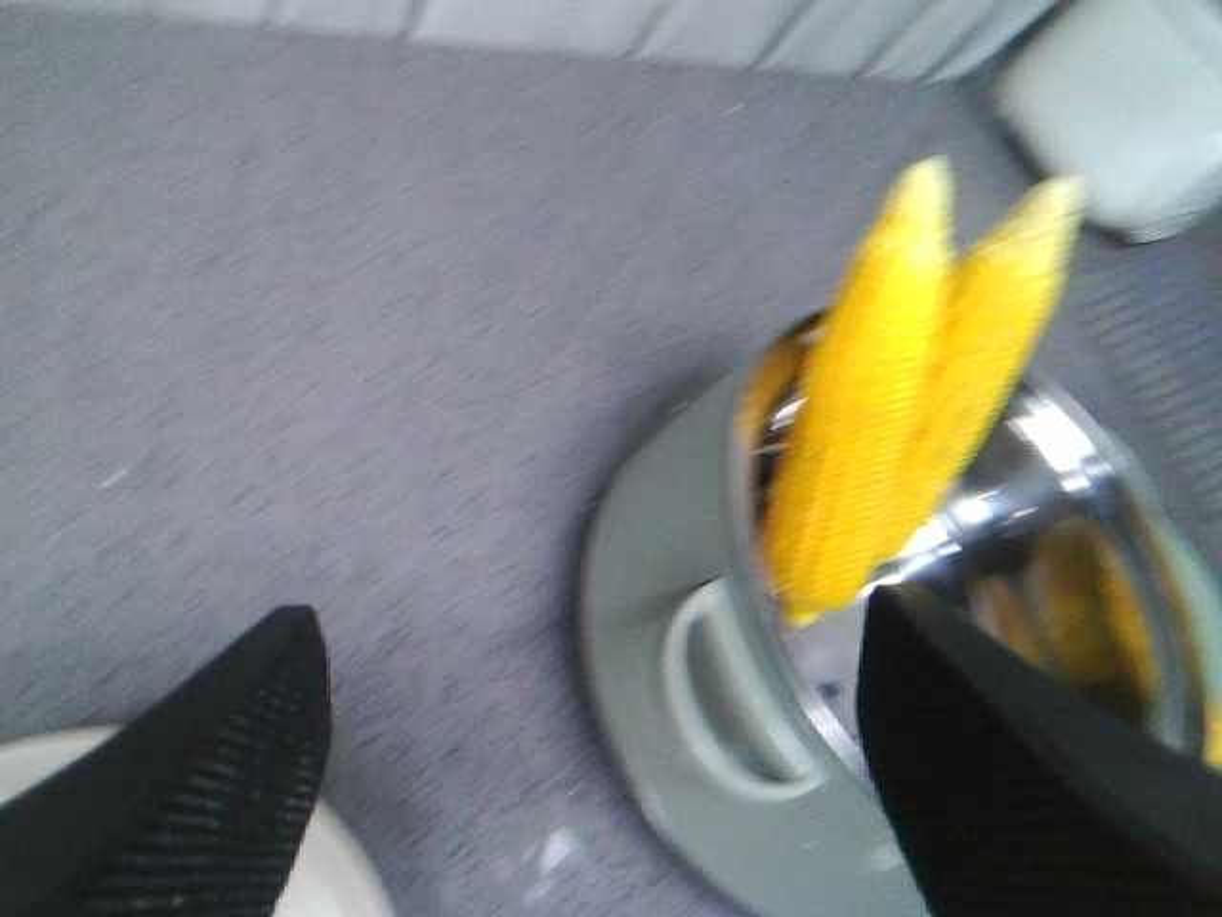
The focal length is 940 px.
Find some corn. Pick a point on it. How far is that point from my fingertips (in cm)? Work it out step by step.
Where the fingertips would meet: pixel (590, 654), depth ≈ 12.0 cm
Corn: pixel (863, 373), depth ≈ 36.4 cm
Ahead = object depth − fingertip depth = 36.4 − 12.0 = 24.4 cm
Right of the fingertips ≈ 10.5 cm
Down from the fingertips ≈ -4.7 cm
Distance = √(ahead² + right² + down²) = √(24.4² + 10.5² + (-4.7)²) = 27.0 cm
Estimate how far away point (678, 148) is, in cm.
64.1
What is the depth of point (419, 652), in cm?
38.6
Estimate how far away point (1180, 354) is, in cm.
80.7
